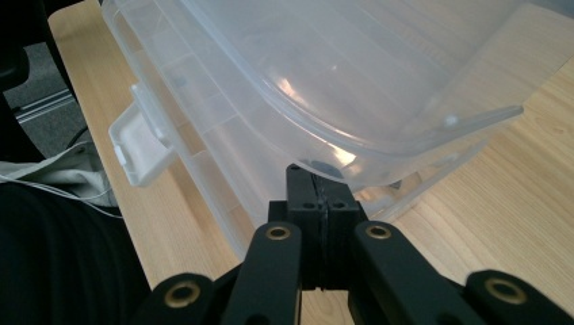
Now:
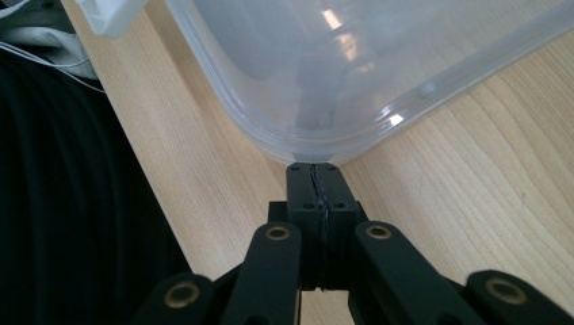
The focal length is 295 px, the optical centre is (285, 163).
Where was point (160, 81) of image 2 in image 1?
[170, 211]
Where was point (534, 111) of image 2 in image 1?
[464, 220]
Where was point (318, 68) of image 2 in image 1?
hidden
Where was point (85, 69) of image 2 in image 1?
[104, 199]
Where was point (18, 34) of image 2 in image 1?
[54, 176]
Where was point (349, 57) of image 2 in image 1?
hidden
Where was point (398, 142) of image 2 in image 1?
hidden
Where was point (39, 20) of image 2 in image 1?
[70, 163]
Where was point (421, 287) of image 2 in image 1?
on the gripper
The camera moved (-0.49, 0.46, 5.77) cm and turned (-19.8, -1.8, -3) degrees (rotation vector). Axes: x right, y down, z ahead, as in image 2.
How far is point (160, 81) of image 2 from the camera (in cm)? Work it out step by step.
In image 1: (170, 211)
Lens distortion: small
Corrected for the turn = (170, 211) rotated by (19.8, 1.8, 3) degrees = (180, 102)
Disparity in y = 102 - 81 = 21 px
Pixels from centre = 102 - 163 = -61 px
Depth = (focal length * move down - pixels from centre * move ahead) / disparity = (295 * 0.46 - (-61) * 5.77) / 21 = (135.7 - (-351.97)) / 21 = 487.67 / 21 = 23.2 cm
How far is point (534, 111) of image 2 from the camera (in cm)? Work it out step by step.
In image 1: (464, 220)
Lens distortion: small
Corrected for the turn = (464, 220) rotated by (19.8, 1.8, 3) degrees = (474, 127)
Disparity in x = 474 - 534 = -60 px
Pixels from centre = 474 - 285 = 189 px
Depth = (focal length * move right - pixels from centre * move ahead) / disparity = (295 * (-0.49) - 189 * 5.77) / (-60) = (-144.55 - 1090.53) / (-60) = -1235.08 / (-60) = 20.6 cm
